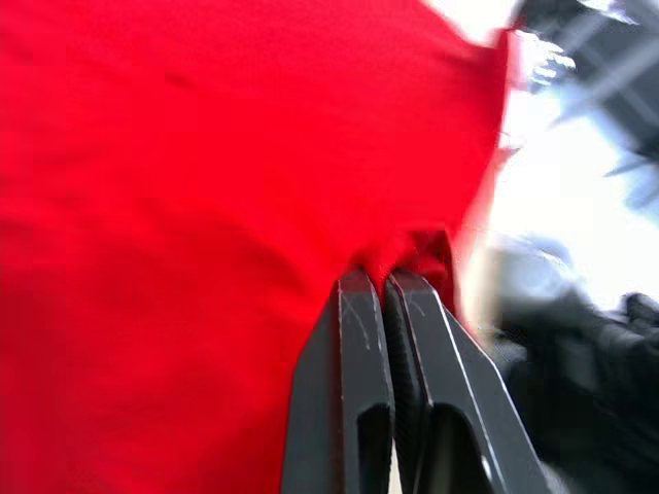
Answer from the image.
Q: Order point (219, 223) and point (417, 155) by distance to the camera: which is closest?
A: point (219, 223)
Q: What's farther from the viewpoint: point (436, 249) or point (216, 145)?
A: point (216, 145)
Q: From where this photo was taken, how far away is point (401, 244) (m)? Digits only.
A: 0.094
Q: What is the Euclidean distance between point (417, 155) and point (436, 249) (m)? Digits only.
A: 0.143
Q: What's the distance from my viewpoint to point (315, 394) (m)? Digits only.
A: 0.060
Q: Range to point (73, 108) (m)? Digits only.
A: 0.179
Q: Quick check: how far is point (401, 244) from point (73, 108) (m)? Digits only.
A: 0.168
